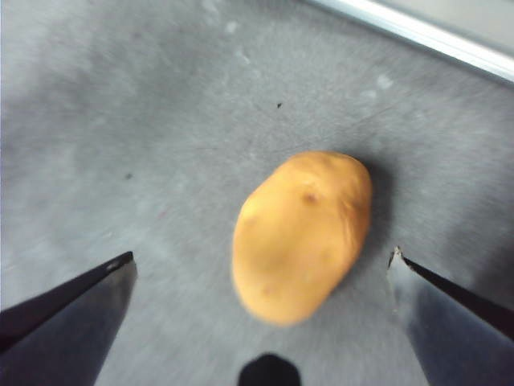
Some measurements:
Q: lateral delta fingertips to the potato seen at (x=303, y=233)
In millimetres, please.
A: 19mm to the right, approximately.
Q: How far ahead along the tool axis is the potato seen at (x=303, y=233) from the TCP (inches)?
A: Close to 1.3in.
